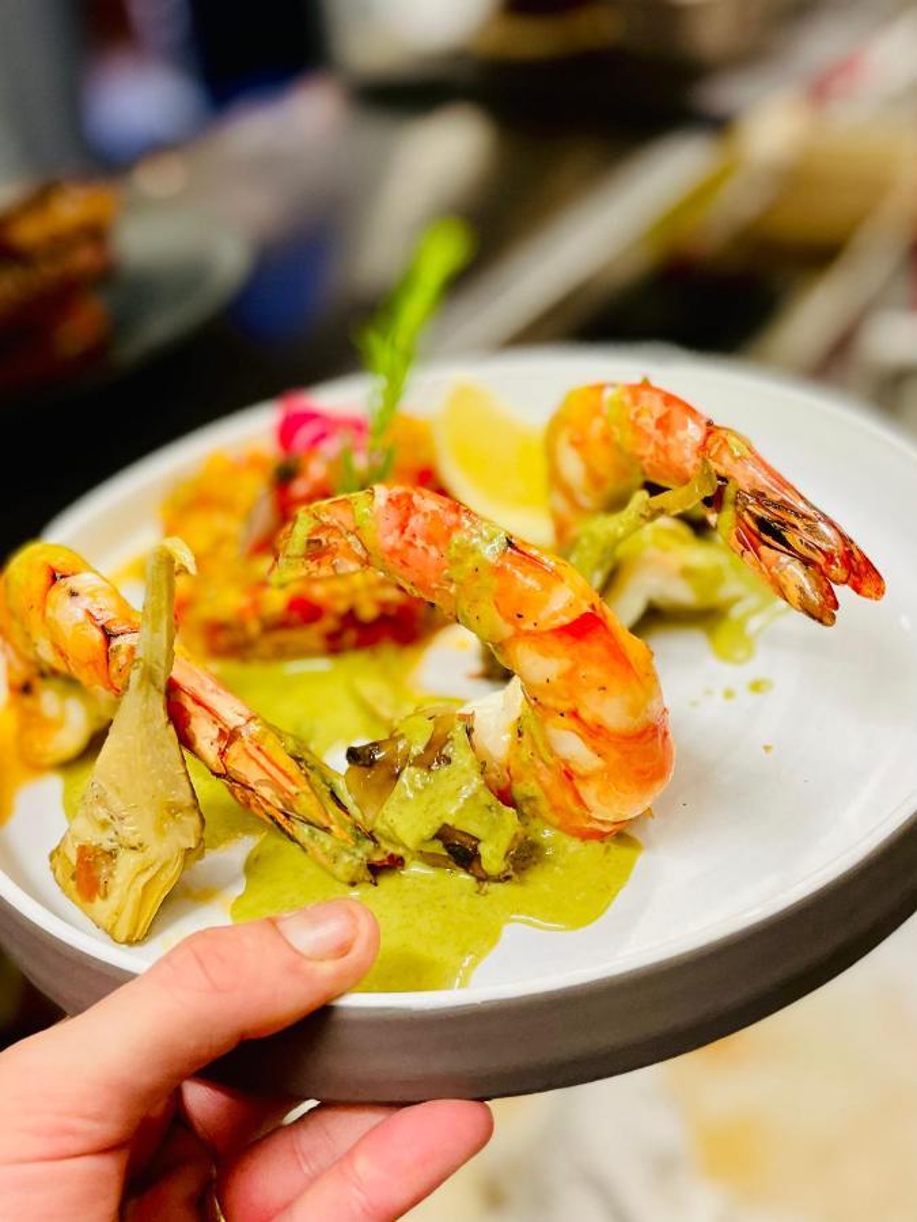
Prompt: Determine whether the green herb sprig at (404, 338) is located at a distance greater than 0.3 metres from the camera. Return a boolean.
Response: True

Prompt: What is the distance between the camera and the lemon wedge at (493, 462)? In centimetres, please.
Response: 53.4 centimetres

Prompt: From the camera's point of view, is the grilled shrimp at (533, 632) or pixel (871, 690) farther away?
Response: Pixel (871, 690)

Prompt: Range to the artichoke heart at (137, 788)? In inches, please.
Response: 15.3 inches

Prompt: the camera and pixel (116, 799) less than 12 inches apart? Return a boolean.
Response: False

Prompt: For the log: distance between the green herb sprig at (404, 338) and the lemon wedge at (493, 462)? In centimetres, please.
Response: 5.2 centimetres

